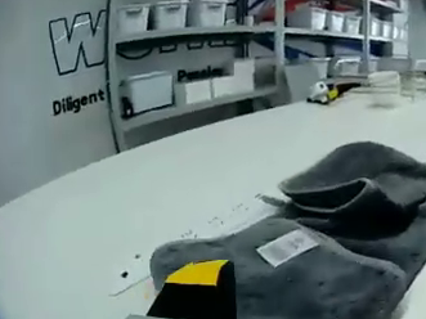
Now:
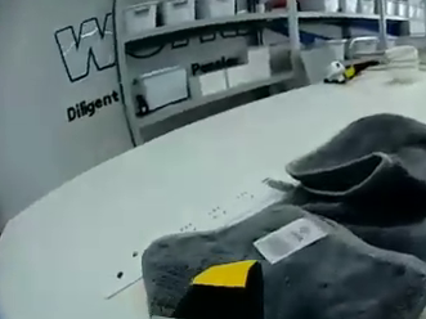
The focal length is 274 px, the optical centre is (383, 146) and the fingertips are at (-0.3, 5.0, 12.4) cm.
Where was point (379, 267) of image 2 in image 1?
[364, 270]
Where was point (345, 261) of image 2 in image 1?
[336, 265]
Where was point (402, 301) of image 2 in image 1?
[382, 295]
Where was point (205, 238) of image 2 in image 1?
[210, 244]
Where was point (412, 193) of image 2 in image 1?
[390, 214]
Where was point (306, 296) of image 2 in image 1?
[306, 291]
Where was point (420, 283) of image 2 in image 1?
[395, 283]
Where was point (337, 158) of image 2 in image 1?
[326, 180]
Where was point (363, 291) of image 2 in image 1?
[352, 287]
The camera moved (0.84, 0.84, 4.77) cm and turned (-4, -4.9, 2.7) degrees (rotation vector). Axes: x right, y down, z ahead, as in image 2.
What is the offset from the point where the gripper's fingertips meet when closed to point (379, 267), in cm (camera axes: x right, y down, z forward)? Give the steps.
Same point in image 1: (364, 270)
Lens distortion: too large to triangulate
Depth by eye ≈ 15.5 cm
Right of the camera ≈ -0.3 cm
Down from the camera ≈ 7.4 cm
Offset = (right, down, depth) - fingertips = (-0.3, 7.4, 15.5) - (-0.3, 5.0, 12.4) = (0.0, 2.4, 3.1) cm
Is that point where the fingertips would close? no
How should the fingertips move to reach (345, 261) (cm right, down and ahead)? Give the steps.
Same point in image 1: (336, 265)
Lens distortion: too large to triangulate
Depth by eye ≈ 16.7 cm
Right of the camera ≈ -2.5 cm
Down from the camera ≈ 7.6 cm
Offset = (right, down, depth) - fingertips = (-2.5, 7.6, 16.7) - (-0.3, 5.0, 12.4) = (-2.2, 2.6, 4.3) cm
Is that point where the fingertips would close? no
